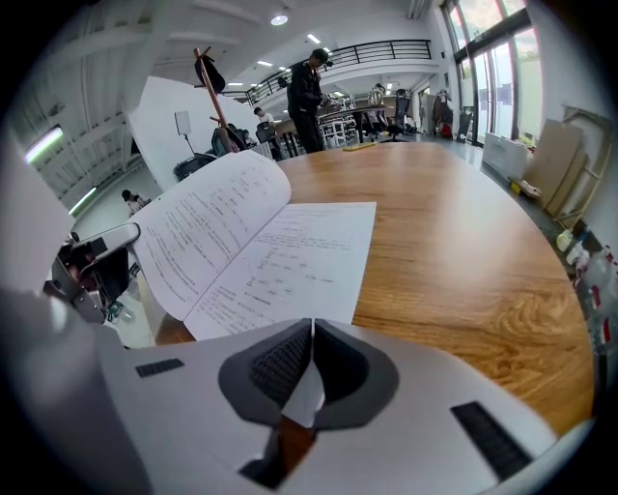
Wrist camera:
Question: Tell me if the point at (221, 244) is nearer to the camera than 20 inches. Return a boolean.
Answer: true

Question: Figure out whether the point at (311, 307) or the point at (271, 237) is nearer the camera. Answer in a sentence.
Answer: The point at (311, 307) is closer to the camera.

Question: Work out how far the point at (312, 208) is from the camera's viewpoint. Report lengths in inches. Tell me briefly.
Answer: Somewhere near 9.8 inches.

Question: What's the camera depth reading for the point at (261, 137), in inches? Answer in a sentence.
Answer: The camera is 106.3 inches from the point at (261, 137).

